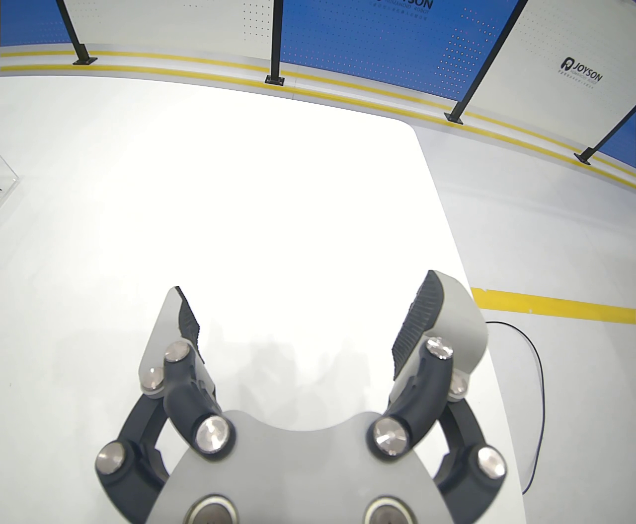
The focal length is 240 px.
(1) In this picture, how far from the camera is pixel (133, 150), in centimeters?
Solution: It's about 29.0cm away.
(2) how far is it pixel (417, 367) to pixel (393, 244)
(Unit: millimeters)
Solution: It's about 201mm.
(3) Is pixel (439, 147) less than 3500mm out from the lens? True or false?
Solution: true
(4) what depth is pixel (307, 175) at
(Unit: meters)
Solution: About 0.307m.
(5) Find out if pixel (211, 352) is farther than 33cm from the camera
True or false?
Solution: false
